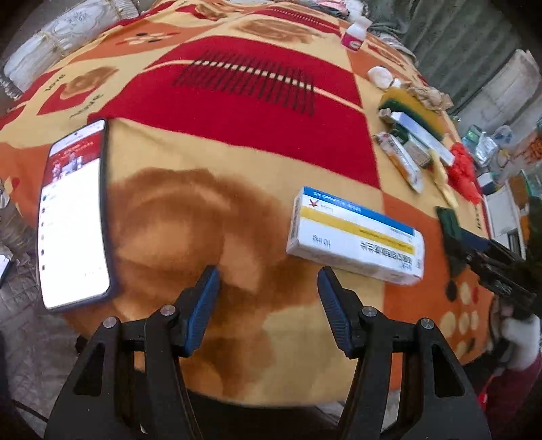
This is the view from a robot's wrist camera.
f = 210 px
1. Does the spot at pixel <140, 158> fall at a range of less than 300 mm from the camera? (yes/no)
Yes.
2. Can you tell how far the spot at pixel <95, 206> is from the camera in millimetres? Roughly is fine.
105
3. Measure the spot at pixel <140, 158> to the spot at pixel <400, 106>, straight line. [millimetres] Roughly is fine.
294
